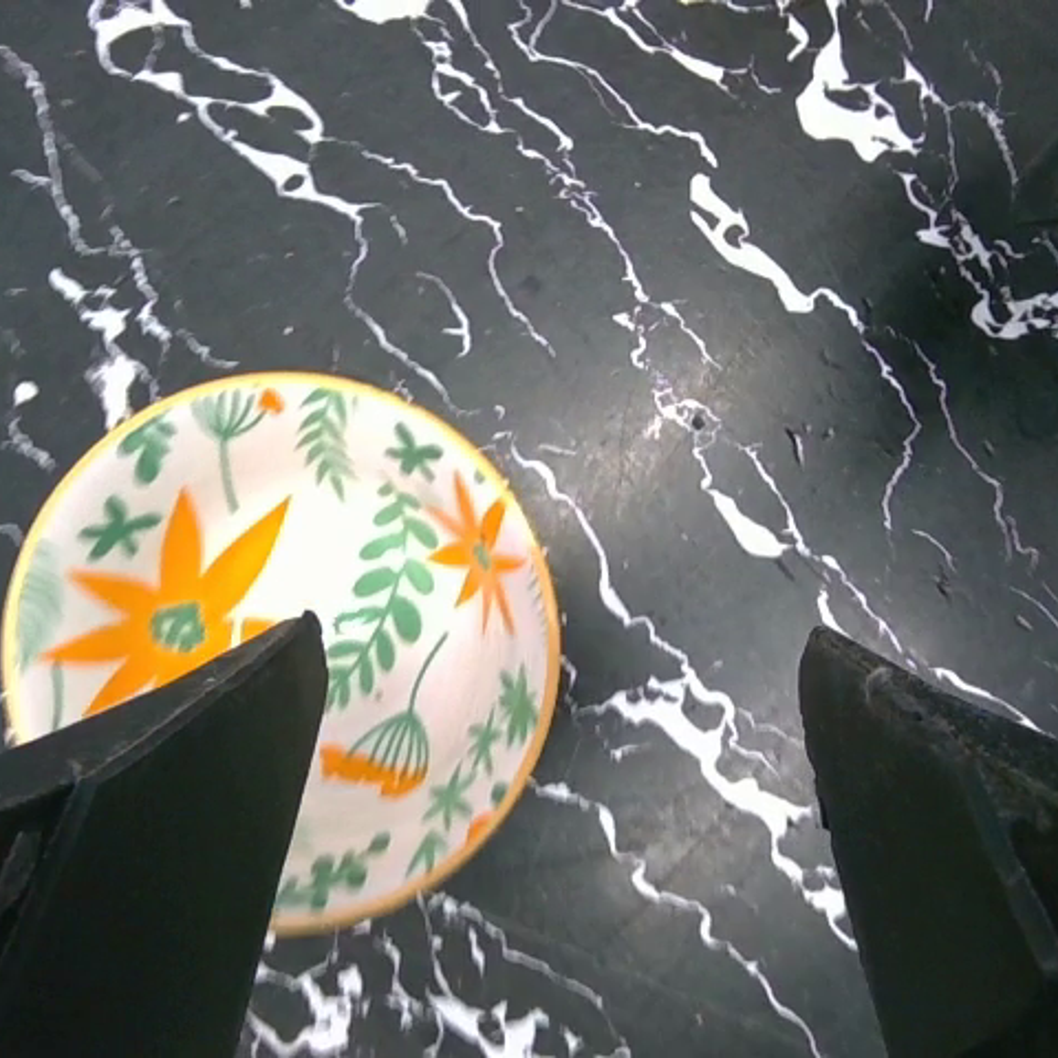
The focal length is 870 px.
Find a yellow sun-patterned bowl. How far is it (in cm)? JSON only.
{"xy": [254, 501], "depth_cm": 22.3}
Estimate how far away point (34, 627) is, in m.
0.191
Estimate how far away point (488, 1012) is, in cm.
23.9
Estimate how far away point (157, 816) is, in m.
0.090
